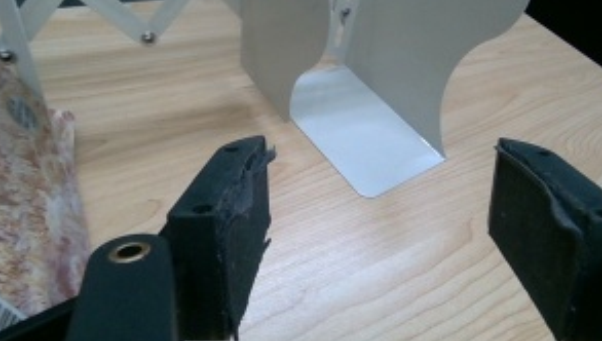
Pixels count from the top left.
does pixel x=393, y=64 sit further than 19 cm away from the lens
Yes
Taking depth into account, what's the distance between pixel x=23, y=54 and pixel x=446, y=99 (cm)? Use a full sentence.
The distance separating pixel x=23, y=54 and pixel x=446, y=99 is roughly 32.3 cm.
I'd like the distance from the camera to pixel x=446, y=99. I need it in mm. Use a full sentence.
The camera is separated from pixel x=446, y=99 by 399 mm.
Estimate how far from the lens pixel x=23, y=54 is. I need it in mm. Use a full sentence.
Pixel x=23, y=54 appears at a camera distance of 266 mm.
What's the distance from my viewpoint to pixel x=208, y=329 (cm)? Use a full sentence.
The range from the camera to pixel x=208, y=329 is 7.8 cm.
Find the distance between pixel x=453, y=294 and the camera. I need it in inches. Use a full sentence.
Pixel x=453, y=294 is at a depth of 10.5 in.
